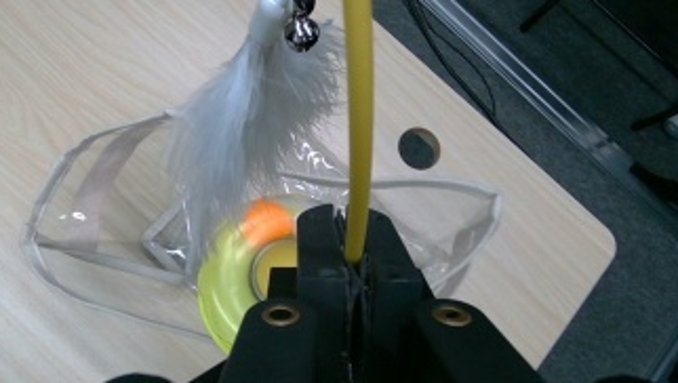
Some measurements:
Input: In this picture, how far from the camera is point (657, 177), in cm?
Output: 131.0 cm.
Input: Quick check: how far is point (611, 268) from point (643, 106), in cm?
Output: 48.7 cm.
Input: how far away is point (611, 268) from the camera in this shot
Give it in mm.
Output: 1262 mm.
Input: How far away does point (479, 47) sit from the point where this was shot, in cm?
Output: 132.8 cm.
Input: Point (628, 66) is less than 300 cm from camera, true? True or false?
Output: True.
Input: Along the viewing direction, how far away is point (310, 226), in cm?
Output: 11.3 cm.
